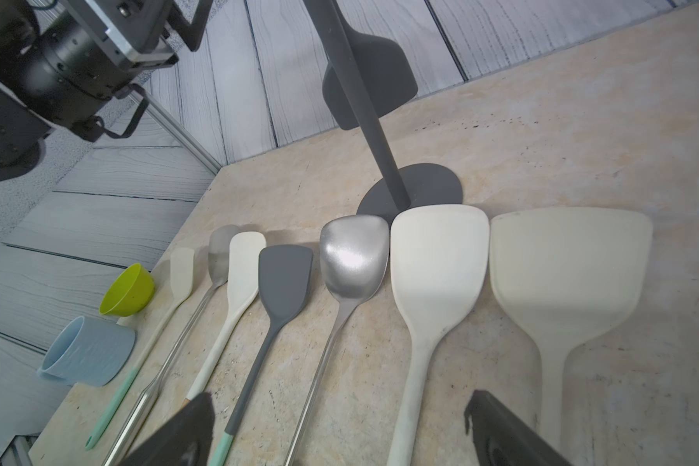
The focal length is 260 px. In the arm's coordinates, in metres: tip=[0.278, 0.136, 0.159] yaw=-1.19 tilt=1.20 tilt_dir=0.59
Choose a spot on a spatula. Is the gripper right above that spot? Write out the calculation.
Spatula: pixel (438, 235)
Going straight down, the gripper lands at: (439, 439)
Offset right in the picture ≈ 0.039 m
Offset up in the picture ≈ 0.138 m
Picture right, in the arm's axes = (cos(yaw), sin(yaw)) = (cos(-1.19), sin(-1.19)) = (0.372, -0.928)
Picture up, in the arm's axes = (-sin(yaw), cos(yaw)) = (0.928, 0.372)
Move = offset right * picture right + offset up * picture up = 0.039 * (0.372, -0.928) + 0.138 * (0.928, 0.372) = (0.143, 0.015) m
Target = tip + move = (0.278, 0.136) + (0.143, 0.015) = (0.421, 0.151) m
Distance to move = sqrt(0.143^2 + 0.015^2) = 0.144 m
Lined up (within 0.02 m)? 0.144 >= 0.02, so no
